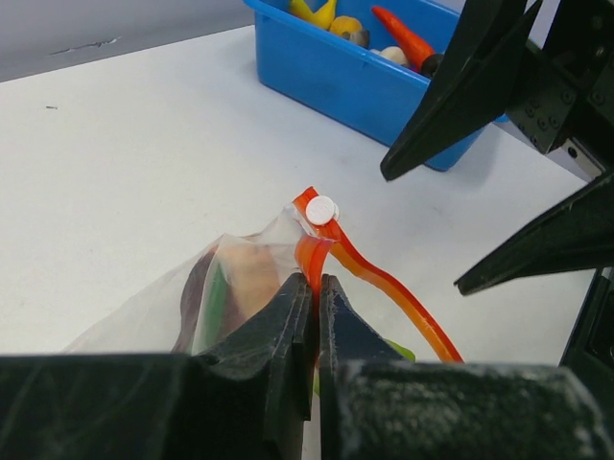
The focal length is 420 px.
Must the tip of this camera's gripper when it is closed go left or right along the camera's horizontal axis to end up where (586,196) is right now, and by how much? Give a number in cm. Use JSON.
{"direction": "right", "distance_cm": 10.1}

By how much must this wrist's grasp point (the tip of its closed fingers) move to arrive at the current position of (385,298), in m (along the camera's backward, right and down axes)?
(-0.283, 0.079, 0.054)

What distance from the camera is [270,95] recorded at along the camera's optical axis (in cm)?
63.9

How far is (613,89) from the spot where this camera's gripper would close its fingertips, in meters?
0.137

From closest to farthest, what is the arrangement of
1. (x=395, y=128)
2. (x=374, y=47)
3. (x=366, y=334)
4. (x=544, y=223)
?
(x=366, y=334)
(x=544, y=223)
(x=395, y=128)
(x=374, y=47)

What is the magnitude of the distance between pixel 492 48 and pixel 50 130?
0.490 metres

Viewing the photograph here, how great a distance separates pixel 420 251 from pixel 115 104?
0.428 meters

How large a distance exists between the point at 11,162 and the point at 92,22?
0.275 meters

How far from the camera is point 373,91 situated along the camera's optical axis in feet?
1.810

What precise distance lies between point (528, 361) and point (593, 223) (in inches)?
12.94

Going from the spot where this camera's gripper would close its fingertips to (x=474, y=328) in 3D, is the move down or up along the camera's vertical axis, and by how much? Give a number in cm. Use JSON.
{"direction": "down", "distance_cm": 8.7}

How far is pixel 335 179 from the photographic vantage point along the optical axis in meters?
0.541

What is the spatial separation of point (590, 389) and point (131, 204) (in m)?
0.513

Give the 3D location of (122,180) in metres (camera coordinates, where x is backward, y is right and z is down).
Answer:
(-0.466, -0.201, -0.054)

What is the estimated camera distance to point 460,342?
41.8 cm

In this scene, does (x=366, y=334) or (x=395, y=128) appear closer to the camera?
(x=366, y=334)

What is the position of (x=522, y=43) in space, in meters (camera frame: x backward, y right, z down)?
(-0.184, 0.098, -0.085)

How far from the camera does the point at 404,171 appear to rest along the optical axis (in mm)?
227

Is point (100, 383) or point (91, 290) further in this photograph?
point (91, 290)

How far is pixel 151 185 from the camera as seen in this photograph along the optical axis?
471 millimetres

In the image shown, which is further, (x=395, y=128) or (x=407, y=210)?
(x=395, y=128)

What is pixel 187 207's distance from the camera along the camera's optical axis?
0.461m

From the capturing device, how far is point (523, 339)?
43.7 centimetres

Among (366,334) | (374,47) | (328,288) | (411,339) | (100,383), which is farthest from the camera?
(374,47)

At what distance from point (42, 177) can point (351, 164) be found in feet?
1.182

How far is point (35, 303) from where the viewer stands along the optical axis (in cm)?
35.8

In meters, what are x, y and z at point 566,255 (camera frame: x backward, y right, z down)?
(-0.169, 0.110, 0.011)
